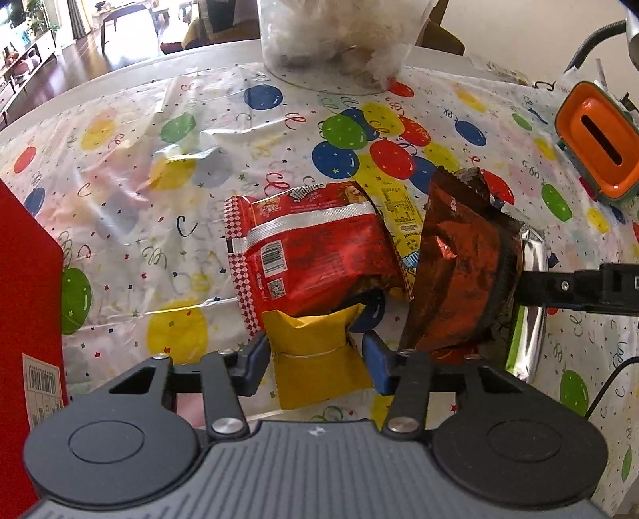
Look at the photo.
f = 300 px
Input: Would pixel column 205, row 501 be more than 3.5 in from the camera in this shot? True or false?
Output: False.
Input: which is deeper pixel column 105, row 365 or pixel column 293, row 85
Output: Pixel column 293, row 85.
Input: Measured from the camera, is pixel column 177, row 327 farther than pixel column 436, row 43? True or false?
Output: False.
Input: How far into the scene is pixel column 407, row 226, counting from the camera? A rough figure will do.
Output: 8 in.
